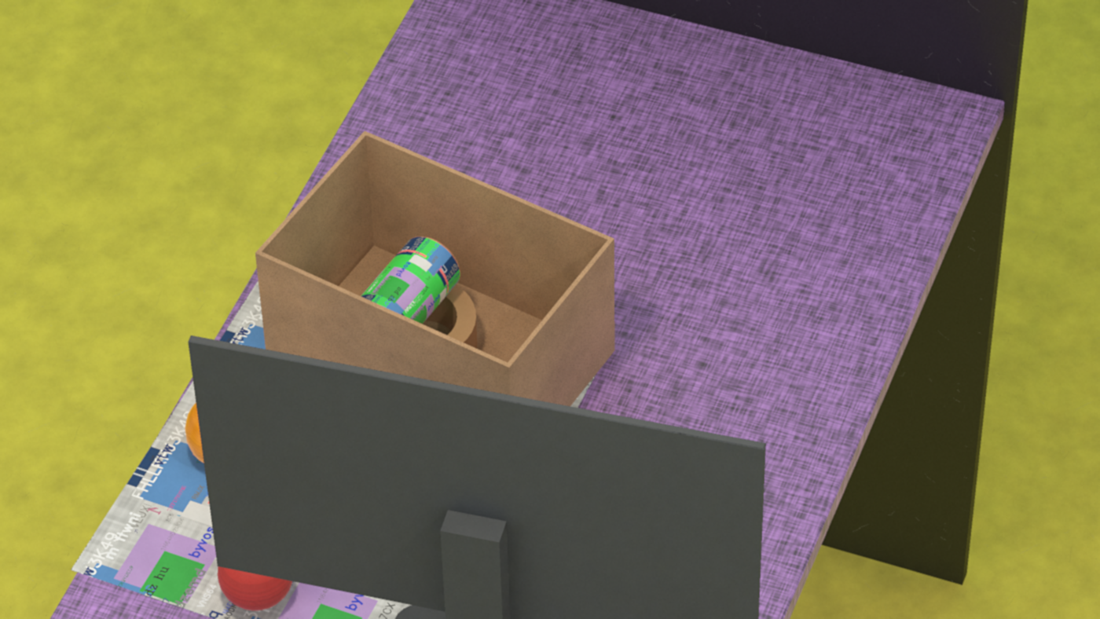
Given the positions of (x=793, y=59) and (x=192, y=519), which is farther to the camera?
(x=793, y=59)

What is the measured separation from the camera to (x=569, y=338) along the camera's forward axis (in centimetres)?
379.3

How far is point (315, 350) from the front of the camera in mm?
3848

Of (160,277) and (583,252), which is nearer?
(583,252)

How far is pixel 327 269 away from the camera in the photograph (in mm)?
3942

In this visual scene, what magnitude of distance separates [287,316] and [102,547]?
0.30m

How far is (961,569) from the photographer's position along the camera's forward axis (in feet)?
15.66

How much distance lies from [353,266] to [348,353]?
7.91 inches

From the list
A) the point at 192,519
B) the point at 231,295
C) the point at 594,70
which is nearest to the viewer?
the point at 192,519

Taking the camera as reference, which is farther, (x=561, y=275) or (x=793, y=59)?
(x=793, y=59)

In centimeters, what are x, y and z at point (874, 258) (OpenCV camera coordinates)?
(34.4, -5.4, 400.2)

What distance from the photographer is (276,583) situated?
3661 millimetres

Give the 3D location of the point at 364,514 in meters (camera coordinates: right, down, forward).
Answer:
(-0.170, 0.188, 3.461)

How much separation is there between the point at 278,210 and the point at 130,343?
0.31 metres

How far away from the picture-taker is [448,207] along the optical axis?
390.4 centimetres

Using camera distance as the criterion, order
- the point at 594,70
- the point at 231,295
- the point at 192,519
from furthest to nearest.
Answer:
the point at 231,295 → the point at 594,70 → the point at 192,519

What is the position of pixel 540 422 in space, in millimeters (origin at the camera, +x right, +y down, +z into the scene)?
(-8, 98, 3298)

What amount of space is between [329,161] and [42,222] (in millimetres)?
1225

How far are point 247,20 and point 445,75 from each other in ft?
4.47

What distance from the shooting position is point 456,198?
3885mm

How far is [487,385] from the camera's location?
3.72 meters

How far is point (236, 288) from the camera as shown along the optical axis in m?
5.16

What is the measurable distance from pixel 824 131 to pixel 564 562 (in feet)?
2.83
